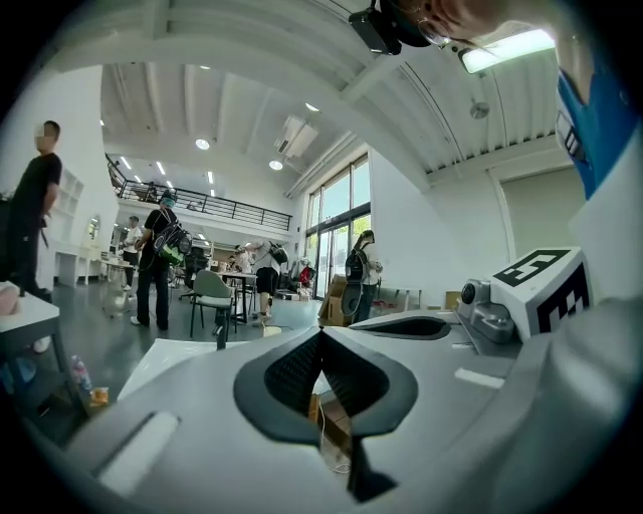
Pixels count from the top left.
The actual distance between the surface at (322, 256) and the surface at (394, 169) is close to 340cm.
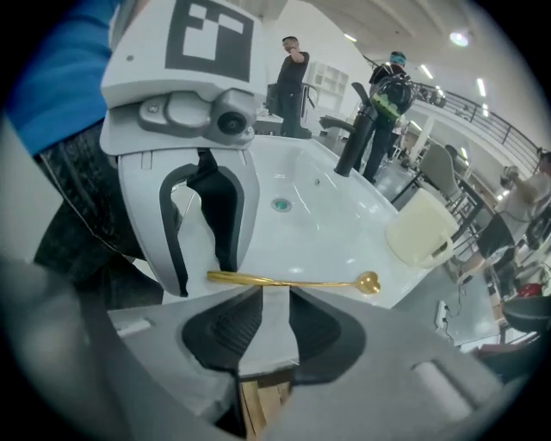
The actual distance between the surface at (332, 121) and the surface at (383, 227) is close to 25cm.
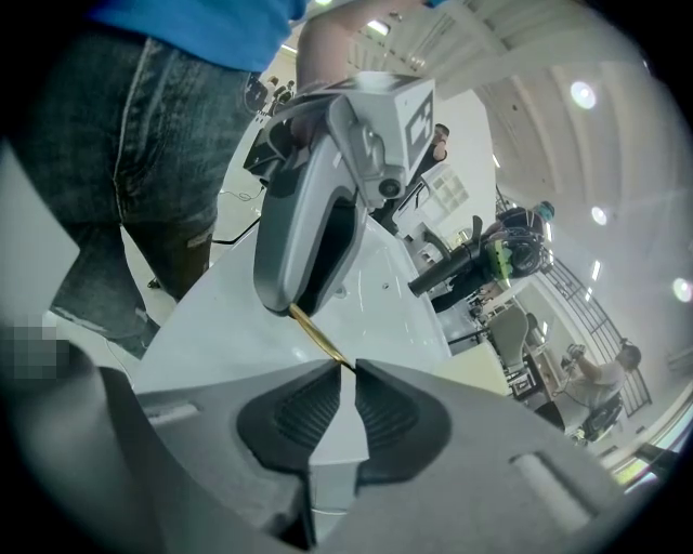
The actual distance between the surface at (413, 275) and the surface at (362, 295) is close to 18cm.
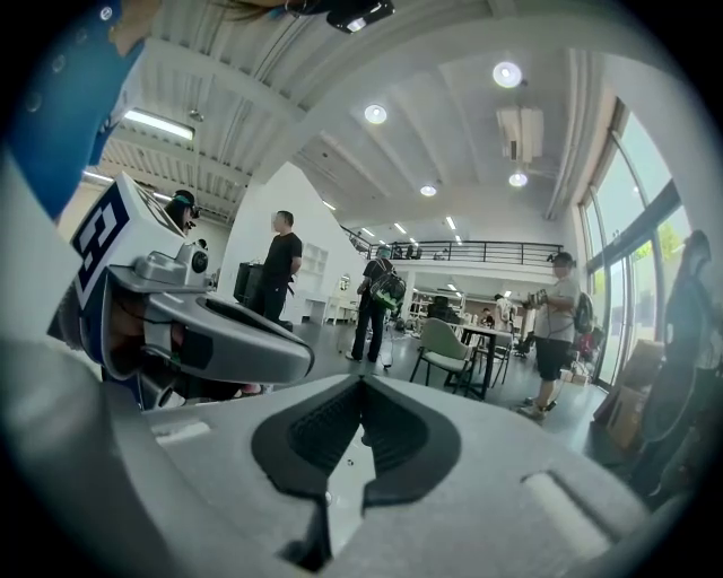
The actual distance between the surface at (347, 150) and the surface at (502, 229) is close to 569cm.
